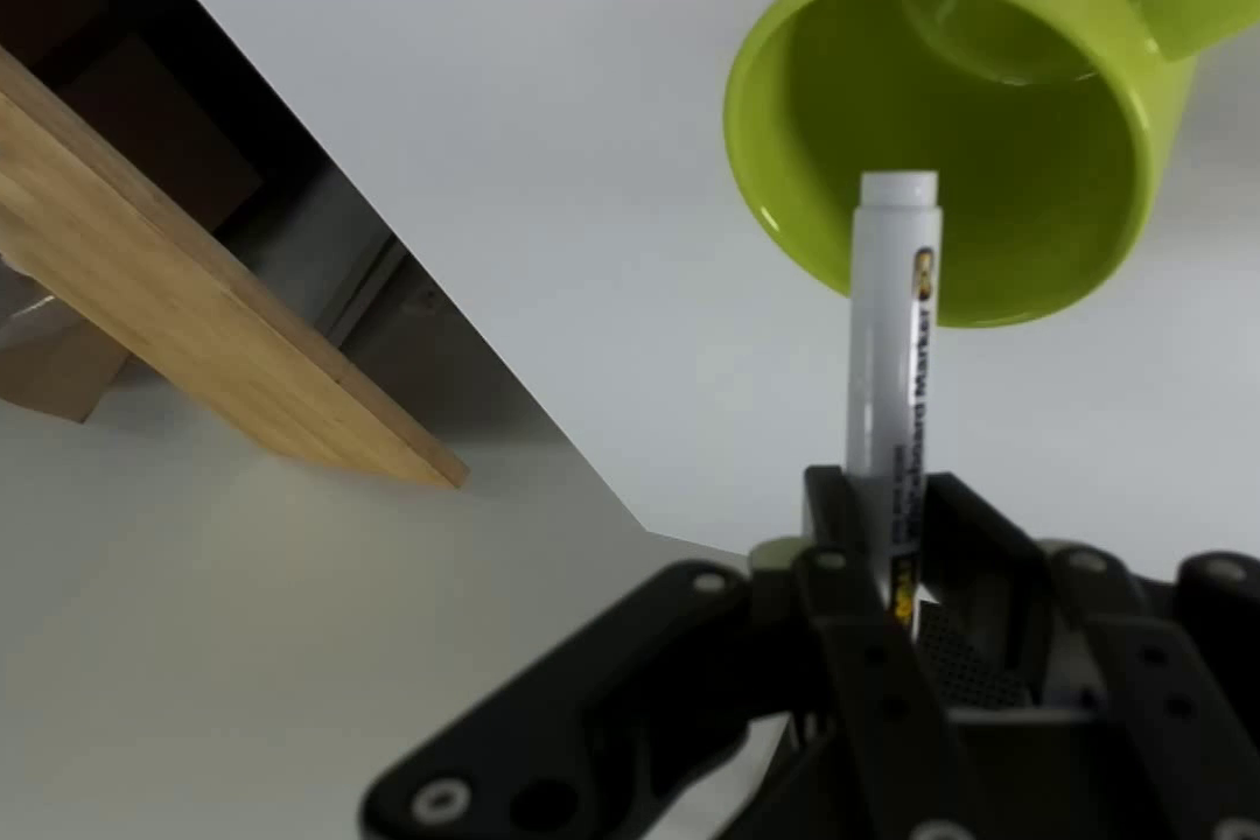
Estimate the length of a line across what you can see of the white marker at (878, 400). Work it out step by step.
Real size: about 1.4 cm
Endpoints: (847, 399), (926, 404)
Size in the image = sqrt((926 - 847)^2 + (404 - 399)^2) = 79 px
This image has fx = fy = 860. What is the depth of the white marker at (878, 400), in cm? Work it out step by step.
Distance = focal length * real size / size in the image = 860 * 1.4 / 79 = 15.2 cm
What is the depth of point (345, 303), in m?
1.526
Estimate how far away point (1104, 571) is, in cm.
12.6
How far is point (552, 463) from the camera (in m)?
1.141
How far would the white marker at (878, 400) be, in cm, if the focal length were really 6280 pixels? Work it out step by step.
Distance = focal length * real size / size in the image = 6280 * 1.4 / 79 = 111.3 cm
